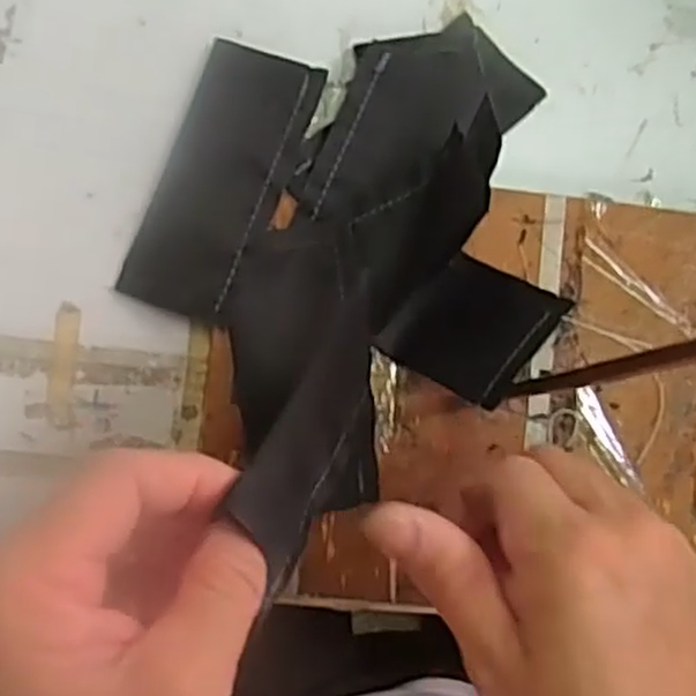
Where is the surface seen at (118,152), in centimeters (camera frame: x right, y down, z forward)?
(-9.7, -8.3, 36.5)

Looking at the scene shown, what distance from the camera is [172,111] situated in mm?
367

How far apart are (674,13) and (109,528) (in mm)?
339

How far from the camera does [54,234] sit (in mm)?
362

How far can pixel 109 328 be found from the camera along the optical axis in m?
0.359

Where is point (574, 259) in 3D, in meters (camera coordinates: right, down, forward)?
(0.099, -0.039, 0.361)

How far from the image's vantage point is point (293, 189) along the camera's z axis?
35.1 centimetres

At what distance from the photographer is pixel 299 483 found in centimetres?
24.8

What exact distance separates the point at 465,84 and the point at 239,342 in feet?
0.476

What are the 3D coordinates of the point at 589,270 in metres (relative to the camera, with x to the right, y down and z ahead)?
(0.105, -0.034, 0.361)

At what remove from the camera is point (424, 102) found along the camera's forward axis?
352 millimetres

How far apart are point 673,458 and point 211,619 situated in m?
0.235

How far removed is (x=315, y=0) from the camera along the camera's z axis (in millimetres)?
376

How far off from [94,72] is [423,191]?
0.151 m

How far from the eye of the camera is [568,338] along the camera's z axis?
0.359m

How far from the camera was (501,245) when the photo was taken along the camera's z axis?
358 mm

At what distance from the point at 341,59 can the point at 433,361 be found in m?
0.142

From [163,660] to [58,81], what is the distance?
0.880 ft
